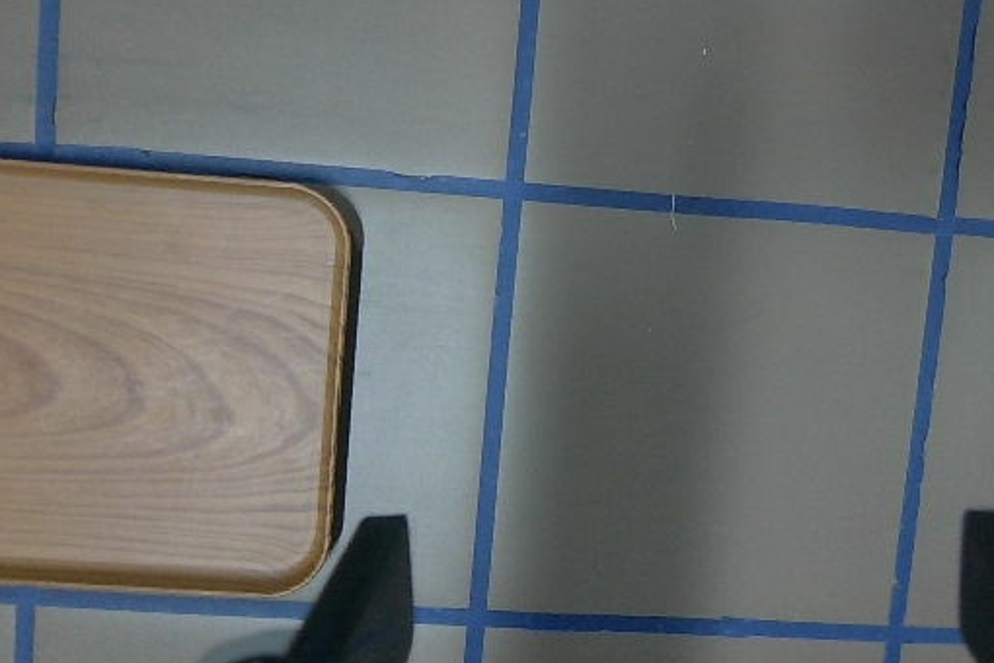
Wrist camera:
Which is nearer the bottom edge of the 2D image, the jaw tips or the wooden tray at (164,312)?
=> the jaw tips
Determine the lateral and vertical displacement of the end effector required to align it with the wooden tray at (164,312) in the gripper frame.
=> 24.7 cm left / 3.0 cm down
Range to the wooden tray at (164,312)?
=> 47.5 cm
